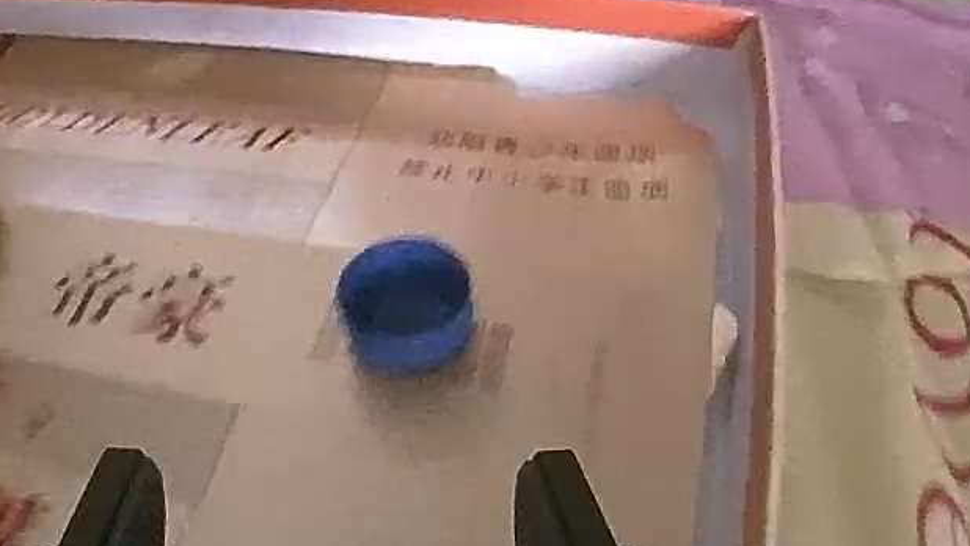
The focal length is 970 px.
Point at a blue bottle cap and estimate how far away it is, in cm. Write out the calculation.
Location: (404, 291)
Edge pixels: (397, 239), (413, 373)
Size in pixels = sqrt((413 - 397)^2 + (373 - 239)^2) = 135 px
True size ≈ 3.2 cm
Depth = focal length * true size / size in pixels = 970 * 3.2 / 135 = 23.0 cm
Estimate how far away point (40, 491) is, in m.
0.208
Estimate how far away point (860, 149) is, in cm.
26.2
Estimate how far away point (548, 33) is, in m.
0.279
